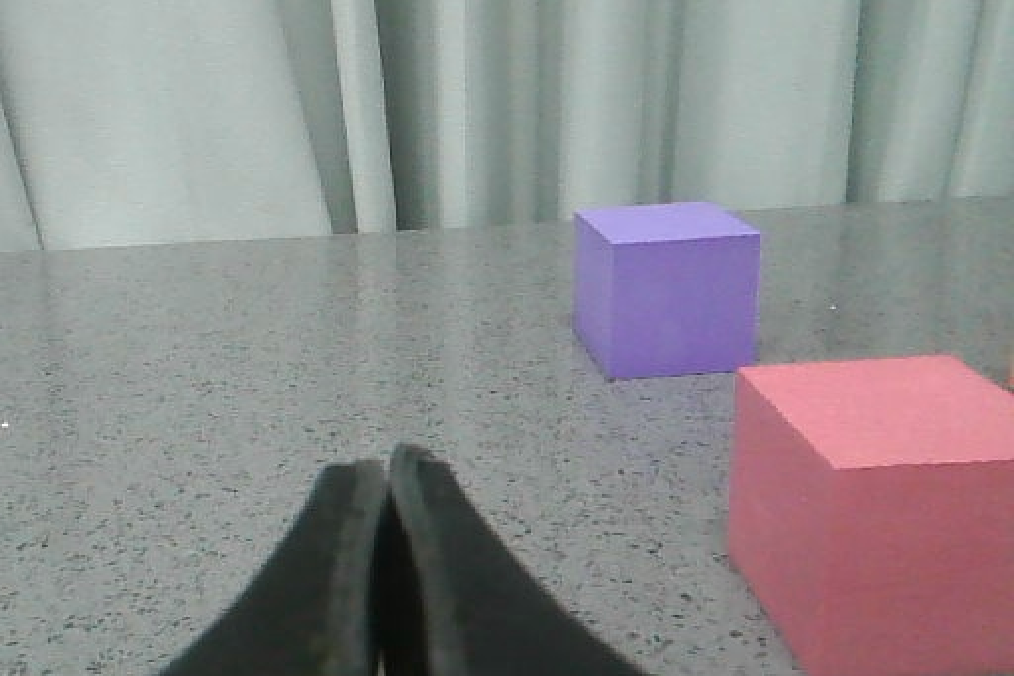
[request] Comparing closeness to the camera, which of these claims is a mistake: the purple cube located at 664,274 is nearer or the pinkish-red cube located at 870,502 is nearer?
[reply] the purple cube is nearer
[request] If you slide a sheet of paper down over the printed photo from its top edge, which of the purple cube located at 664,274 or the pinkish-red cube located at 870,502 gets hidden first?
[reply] the purple cube
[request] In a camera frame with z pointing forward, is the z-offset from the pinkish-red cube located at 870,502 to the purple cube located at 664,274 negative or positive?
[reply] positive
